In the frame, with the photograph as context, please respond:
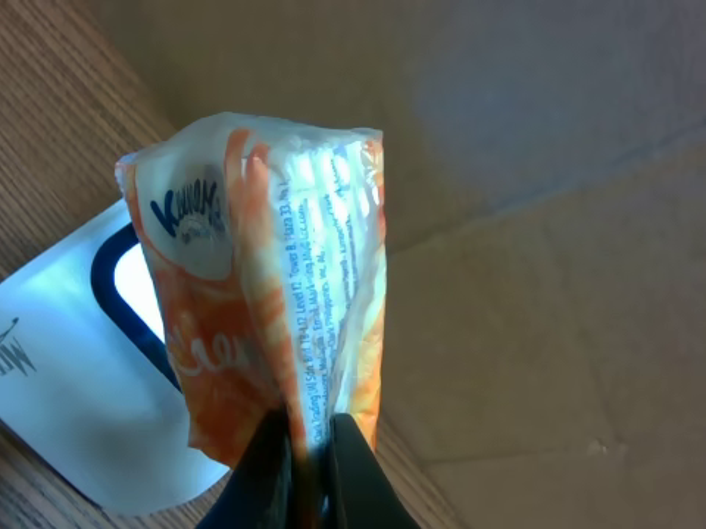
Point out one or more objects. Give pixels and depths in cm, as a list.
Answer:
- white scanner (62, 397): 13.7 cm

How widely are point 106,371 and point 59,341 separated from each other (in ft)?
0.051

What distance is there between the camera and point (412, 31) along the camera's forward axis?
193mm

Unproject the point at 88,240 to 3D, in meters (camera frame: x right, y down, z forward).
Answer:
(-0.076, -0.007, 0.133)

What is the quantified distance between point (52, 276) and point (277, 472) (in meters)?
0.097

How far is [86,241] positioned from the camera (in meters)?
0.133

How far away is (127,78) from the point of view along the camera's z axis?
247 mm

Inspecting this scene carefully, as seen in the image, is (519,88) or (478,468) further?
(478,468)

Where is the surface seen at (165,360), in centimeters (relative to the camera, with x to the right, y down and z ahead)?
(-5.6, 2.9, 14.0)

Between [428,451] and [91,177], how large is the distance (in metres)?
0.257

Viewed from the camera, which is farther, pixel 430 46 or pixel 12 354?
pixel 430 46

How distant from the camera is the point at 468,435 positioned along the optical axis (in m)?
0.293

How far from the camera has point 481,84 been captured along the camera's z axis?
193mm

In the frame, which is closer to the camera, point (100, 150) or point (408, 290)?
point (100, 150)

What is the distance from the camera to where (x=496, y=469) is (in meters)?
0.297

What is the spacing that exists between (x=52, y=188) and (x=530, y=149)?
0.202m

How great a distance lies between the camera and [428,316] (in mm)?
261

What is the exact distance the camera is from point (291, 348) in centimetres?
7.9
